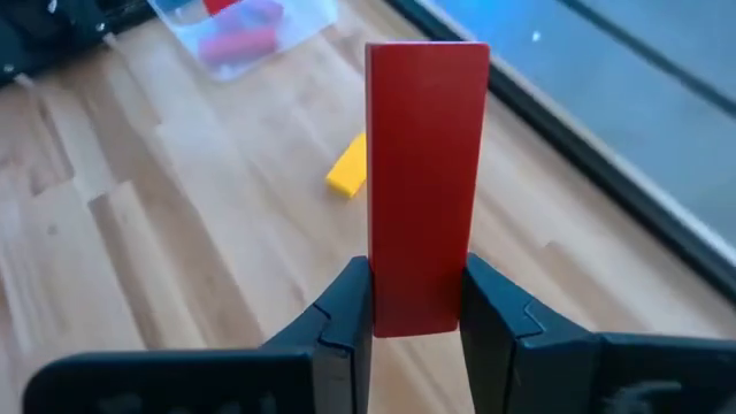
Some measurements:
point 13,177 z-depth	15.3 inches
viewer distance to the red bar at pixel 426,185	3.3 inches
depth at point 375,66	2.9 inches
point 551,153 or point 361,291 in front	Point 361,291
camera-to-point 405,246 distance	3.6 inches
